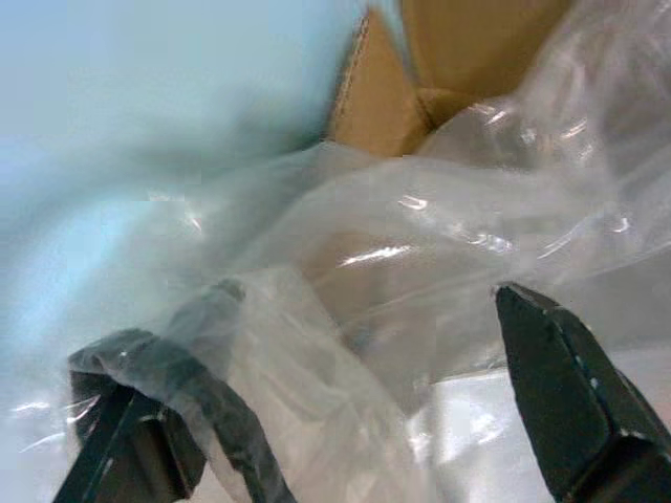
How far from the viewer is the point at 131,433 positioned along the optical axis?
6.7 centimetres

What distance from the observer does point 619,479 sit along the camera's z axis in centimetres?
6.9

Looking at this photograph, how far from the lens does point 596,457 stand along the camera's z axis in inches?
2.75

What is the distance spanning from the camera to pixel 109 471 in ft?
0.20

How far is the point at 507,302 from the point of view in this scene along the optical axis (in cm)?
9.1

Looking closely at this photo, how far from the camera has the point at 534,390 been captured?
9.0cm

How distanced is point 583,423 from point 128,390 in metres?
0.08

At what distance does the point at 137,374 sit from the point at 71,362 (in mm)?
57

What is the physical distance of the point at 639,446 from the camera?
2.55 inches

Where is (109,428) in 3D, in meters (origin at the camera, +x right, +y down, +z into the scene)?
(-0.036, 0.028, 0.066)

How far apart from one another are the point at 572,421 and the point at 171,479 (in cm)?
7.3

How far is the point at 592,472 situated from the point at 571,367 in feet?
0.06

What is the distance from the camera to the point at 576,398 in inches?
2.96

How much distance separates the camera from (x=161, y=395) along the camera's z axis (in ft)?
0.21

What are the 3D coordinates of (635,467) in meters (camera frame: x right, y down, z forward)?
(0.047, 0.035, 0.067)

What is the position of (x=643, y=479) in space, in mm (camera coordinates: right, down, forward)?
(49, 37, 68)
